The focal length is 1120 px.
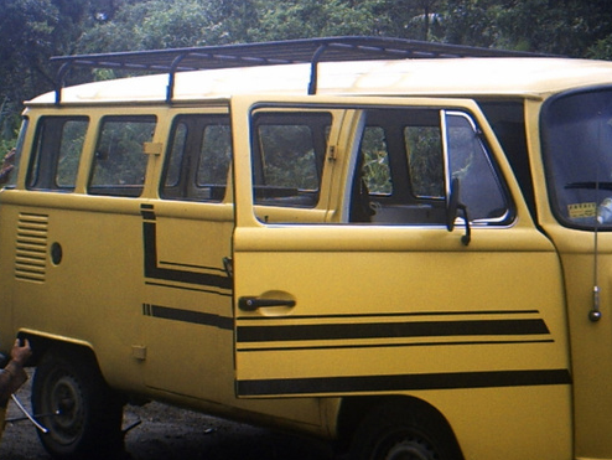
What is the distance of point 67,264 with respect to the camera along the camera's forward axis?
21.9 feet

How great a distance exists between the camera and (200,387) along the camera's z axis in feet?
19.0

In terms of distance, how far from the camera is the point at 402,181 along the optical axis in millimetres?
6331

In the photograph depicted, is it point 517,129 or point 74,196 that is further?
point 74,196

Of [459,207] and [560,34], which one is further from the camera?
[560,34]

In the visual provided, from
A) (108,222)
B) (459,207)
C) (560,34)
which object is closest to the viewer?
(459,207)

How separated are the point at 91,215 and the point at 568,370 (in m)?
3.12

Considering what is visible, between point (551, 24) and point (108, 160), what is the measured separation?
36.5 ft

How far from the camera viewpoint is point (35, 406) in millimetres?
7059

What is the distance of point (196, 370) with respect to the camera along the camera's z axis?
582 cm

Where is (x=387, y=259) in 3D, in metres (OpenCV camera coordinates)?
(0.33, 0.12, 4.60)

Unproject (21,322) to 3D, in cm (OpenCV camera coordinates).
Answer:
(-179, 58, 703)

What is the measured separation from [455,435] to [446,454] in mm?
165

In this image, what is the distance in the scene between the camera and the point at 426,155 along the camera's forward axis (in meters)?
6.13

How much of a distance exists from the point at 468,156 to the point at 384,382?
3.44 ft

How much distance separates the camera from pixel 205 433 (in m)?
7.76

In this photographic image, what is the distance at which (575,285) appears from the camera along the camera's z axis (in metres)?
4.47

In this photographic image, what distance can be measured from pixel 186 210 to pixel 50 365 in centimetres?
177

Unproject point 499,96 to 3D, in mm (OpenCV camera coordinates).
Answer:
(835, -577, 4828)

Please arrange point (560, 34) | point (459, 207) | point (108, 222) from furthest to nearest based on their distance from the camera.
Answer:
point (560, 34)
point (108, 222)
point (459, 207)

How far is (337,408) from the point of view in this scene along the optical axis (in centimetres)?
519

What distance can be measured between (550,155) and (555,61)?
2.91 feet

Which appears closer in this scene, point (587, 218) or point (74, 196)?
point (587, 218)
